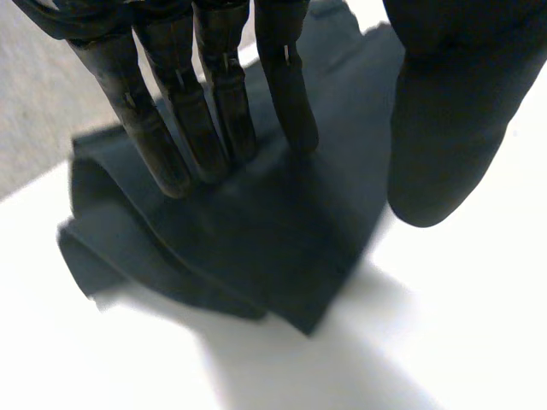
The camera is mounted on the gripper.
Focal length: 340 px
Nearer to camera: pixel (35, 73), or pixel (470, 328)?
pixel (470, 328)
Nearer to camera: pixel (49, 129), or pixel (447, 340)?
pixel (447, 340)
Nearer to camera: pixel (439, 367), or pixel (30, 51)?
pixel (439, 367)
